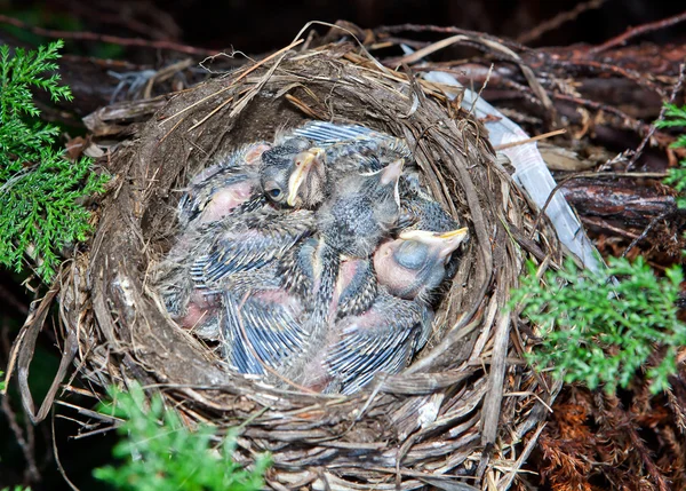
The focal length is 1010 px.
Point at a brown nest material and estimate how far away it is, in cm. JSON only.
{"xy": [396, 412], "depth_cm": 26.4}
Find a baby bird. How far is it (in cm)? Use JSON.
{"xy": [384, 316], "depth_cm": 28.8}
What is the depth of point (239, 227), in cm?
29.6
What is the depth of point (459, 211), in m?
0.31
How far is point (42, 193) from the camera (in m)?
0.28
